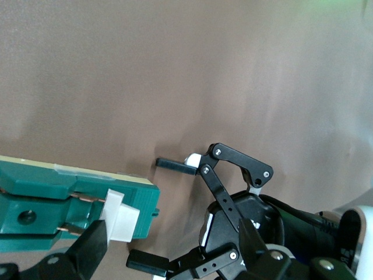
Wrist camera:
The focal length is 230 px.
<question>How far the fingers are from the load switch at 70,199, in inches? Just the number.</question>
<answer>2.8</answer>
